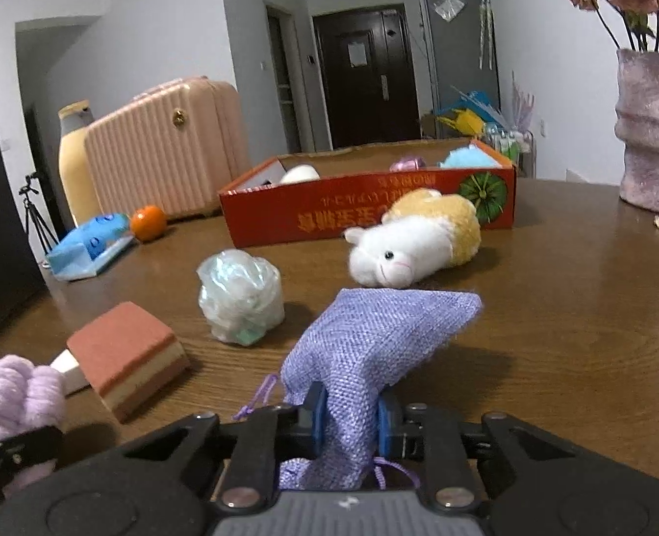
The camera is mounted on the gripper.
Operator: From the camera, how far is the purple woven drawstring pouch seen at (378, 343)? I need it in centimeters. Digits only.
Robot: 12.9
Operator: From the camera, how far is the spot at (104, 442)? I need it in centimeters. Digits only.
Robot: 18.2
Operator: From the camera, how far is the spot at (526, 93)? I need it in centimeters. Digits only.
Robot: 171.9
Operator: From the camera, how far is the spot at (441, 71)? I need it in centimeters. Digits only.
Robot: 253.3
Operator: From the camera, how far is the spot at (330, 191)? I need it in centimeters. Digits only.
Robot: 37.9
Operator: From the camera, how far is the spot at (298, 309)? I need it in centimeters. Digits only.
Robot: 28.8
